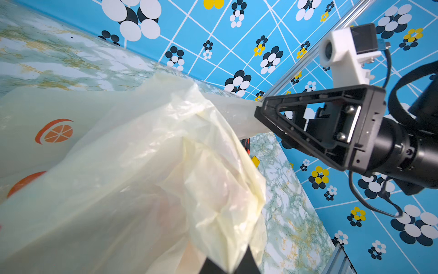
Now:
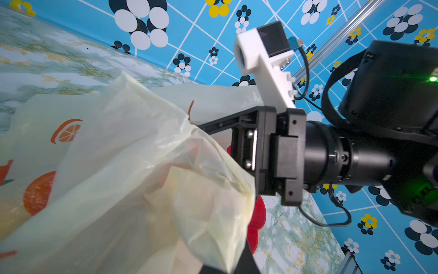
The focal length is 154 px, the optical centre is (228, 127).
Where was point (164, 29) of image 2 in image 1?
[156, 20]
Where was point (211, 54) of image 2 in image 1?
[205, 48]
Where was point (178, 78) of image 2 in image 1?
[171, 72]
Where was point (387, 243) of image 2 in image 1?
[374, 234]
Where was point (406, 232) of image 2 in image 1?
[391, 223]
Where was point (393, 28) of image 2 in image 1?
[383, 27]
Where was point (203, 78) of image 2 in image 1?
[197, 72]
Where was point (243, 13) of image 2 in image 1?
[238, 6]
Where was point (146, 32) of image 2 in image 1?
[137, 22]
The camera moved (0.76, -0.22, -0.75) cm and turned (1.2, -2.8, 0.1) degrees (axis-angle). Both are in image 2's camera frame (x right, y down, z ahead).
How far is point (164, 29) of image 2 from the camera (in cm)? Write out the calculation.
In image 1: (156, 20)
Lens distortion: small, but non-square pixels can throw off triangulation
Depth by eye ≈ 48.8 cm
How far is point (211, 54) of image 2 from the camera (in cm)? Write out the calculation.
In image 1: (205, 48)
Lens distortion: small, but non-square pixels can throw off triangulation
Depth by eye ≈ 60.2 cm
